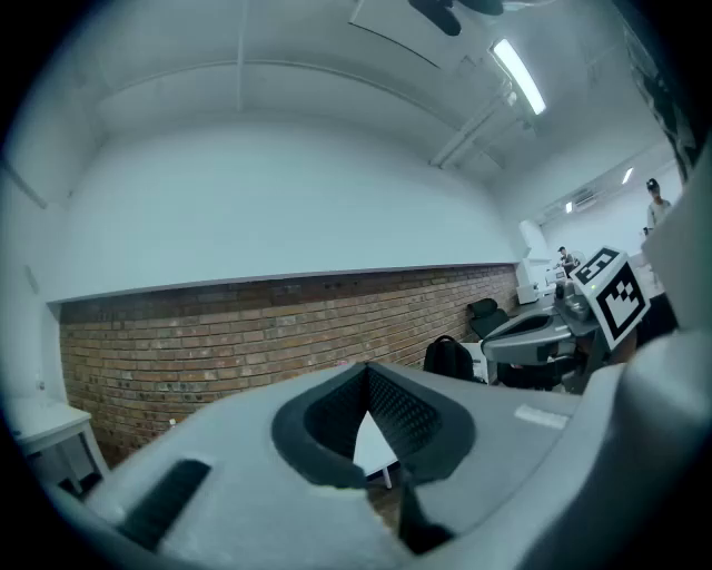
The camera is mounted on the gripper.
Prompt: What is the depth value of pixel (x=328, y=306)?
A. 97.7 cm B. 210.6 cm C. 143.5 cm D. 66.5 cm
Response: A. 97.7 cm

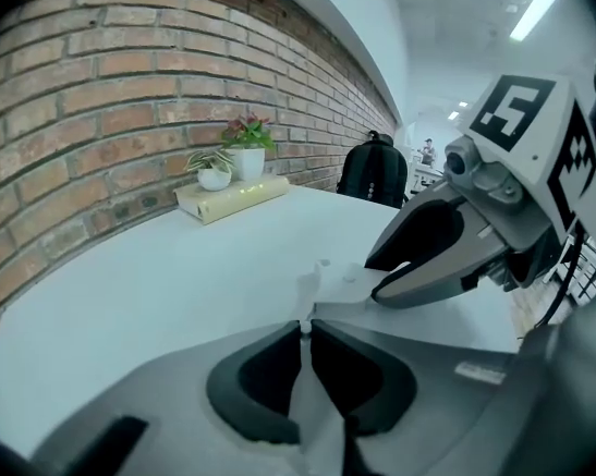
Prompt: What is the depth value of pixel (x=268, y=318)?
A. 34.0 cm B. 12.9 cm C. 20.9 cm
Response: B. 12.9 cm

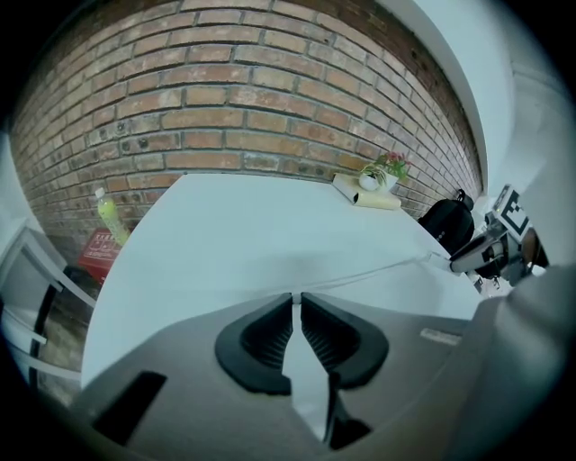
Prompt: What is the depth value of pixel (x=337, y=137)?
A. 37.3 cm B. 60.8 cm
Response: A. 37.3 cm

